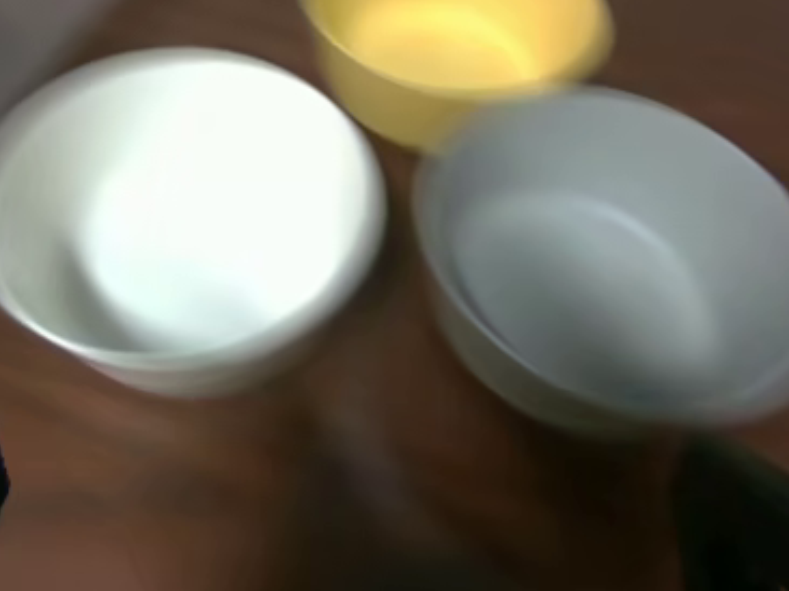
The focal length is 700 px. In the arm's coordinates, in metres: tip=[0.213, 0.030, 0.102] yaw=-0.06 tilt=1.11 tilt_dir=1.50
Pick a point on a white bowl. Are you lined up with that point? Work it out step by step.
White bowl: at (175, 190)
Spot straight below the gripper: below the image
Gap right in the image: about -0.056 m
Gap up in the image: about 0.142 m
Image right, in the arm's axes = (cos(yaw), sin(yaw)) = (cos(-0.06), sin(-0.06)) = (0.998, -0.060)
Image up, in the arm's axes = (-sin(yaw), cos(yaw)) = (0.060, 0.998)
Move = gap right * image right + gap up * image up = -0.056 * (0.998, -0.060) + 0.142 * (0.060, 0.998) = (-0.047, 0.145) m
Goal = tip + move = (0.213, 0.030) + (-0.047, 0.145) = (0.166, 0.175) m
Length of the move = sqrt((-0.047)^2 + 0.145^2) = 0.152 m
Lined up (within 0.02 m)? 0.152 >= 0.02, so no
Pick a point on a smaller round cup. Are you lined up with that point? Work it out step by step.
Smaller round cup: at (626, 255)
Spot straight below the gripper: below the image
Gap right in the image: about 0.112 m
Gap up in the image: about 0.122 m
Image right, in the arm's axes = (cos(yaw), sin(yaw)) = (cos(-0.06), sin(-0.06)) = (0.998, -0.060)
Image up, in the arm's axes = (-sin(yaw), cos(yaw)) = (0.060, 0.998)
Move = gap right * image right + gap up * image up = 0.112 * (0.998, -0.060) + 0.122 * (0.060, 0.998) = (0.119, 0.115) m
Goal = tip + move = (0.213, 0.030) + (0.119, 0.115) = (0.332, 0.145) m
Length of the move = sqrt(0.119^2 + 0.115^2) = 0.165 m
Lined up (within 0.02 m)? 0.165 >= 0.02, so no
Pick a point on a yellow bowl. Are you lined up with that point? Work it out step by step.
Yellow bowl: at (458, 18)
Spot straight below the gripper: below the image
Gap right in the image: about 0.063 m
Gap up in the image: about 0.253 m
Image right, in the arm's axes = (cos(yaw), sin(yaw)) = (cos(-0.06), sin(-0.06)) = (0.998, -0.060)
Image up, in the arm's axes = (-sin(yaw), cos(yaw)) = (0.060, 0.998)
Move = gap right * image right + gap up * image up = 0.063 * (0.998, -0.060) + 0.253 * (0.060, 0.998) = (0.078, 0.249) m
Goal = tip + move = (0.213, 0.030) + (0.078, 0.249) = (0.291, 0.279) m
Length of the move = sqrt(0.078^2 + 0.249^2) = 0.261 m
Lined up (within 0.02 m)? 0.261 >= 0.02, so no
